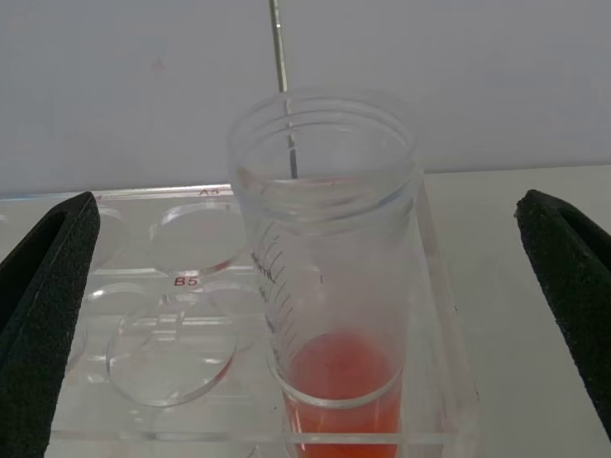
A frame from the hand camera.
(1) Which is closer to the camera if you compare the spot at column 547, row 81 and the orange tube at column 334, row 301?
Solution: The orange tube at column 334, row 301.
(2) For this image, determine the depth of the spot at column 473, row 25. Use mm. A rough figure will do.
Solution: Roughly 242 mm.
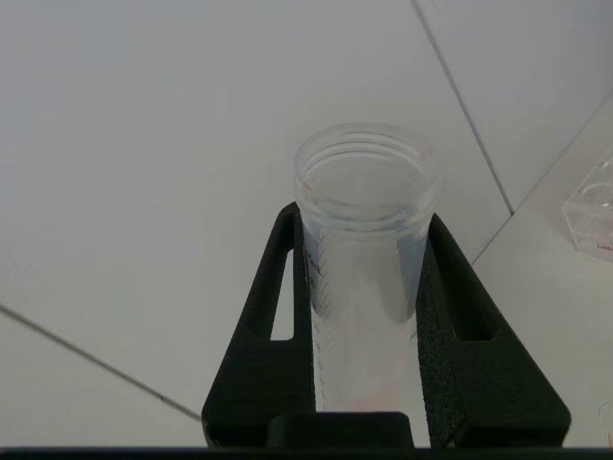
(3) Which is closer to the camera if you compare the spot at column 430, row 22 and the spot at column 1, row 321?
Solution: The spot at column 1, row 321.
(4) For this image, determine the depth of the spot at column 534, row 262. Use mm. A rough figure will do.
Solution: Roughly 452 mm.
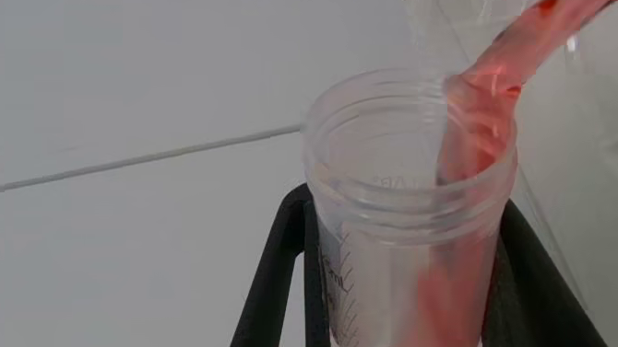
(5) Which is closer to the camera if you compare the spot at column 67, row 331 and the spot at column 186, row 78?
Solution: The spot at column 67, row 331.
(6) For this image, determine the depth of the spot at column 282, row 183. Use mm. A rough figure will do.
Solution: Roughly 384 mm.
